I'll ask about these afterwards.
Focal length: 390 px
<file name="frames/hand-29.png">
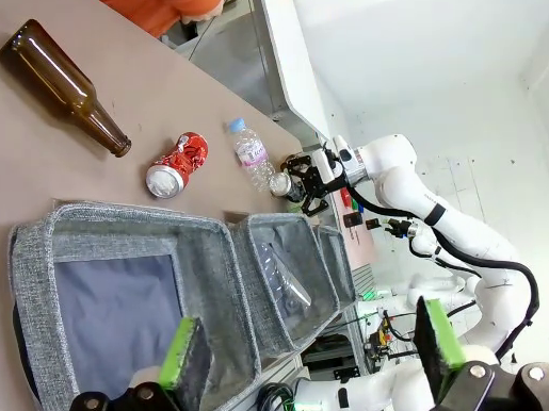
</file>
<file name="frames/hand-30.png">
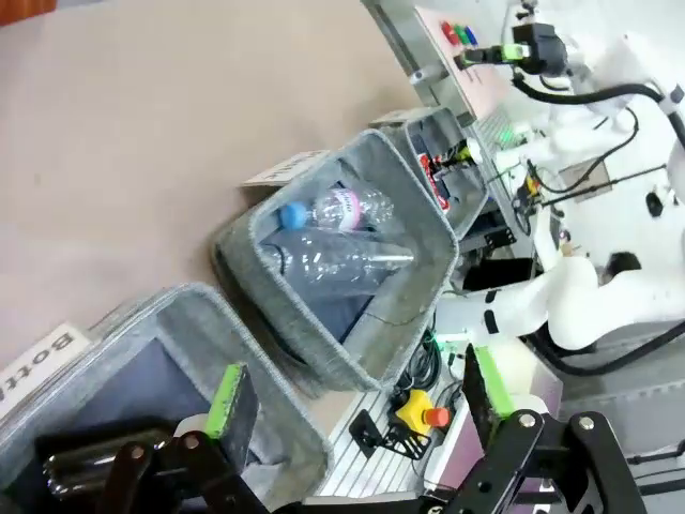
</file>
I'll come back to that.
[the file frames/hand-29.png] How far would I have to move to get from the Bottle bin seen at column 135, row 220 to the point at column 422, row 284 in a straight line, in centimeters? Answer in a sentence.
The direct distance between the Bottle bin seen at column 135, row 220 and the point at column 422, row 284 works out to 286.7 cm.
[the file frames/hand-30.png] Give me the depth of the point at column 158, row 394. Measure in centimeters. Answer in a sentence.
The scene depth at the point at column 158, row 394 is 31.0 cm.
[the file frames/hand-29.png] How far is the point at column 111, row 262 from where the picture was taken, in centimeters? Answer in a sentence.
The point at column 111, row 262 sits 40.4 cm from the camera.
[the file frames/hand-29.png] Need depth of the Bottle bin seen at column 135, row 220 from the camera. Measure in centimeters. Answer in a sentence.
The scene depth at the Bottle bin seen at column 135, row 220 is 38.2 cm.
